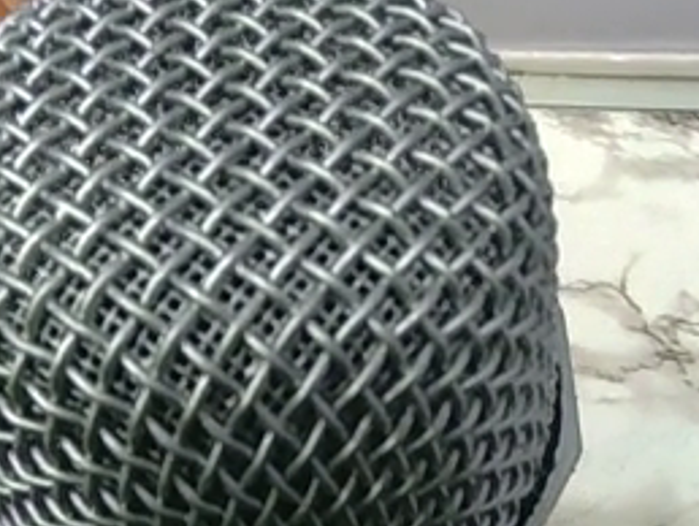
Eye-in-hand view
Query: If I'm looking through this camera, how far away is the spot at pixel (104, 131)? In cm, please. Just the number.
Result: 7.7
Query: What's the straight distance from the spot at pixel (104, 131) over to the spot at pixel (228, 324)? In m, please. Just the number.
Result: 0.018
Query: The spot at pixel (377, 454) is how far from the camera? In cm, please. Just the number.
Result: 7.3
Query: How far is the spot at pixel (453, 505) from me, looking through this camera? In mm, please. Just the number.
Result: 79
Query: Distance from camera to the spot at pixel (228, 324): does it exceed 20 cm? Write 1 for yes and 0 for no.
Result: 0
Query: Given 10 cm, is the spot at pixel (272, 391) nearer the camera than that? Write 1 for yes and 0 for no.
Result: 1
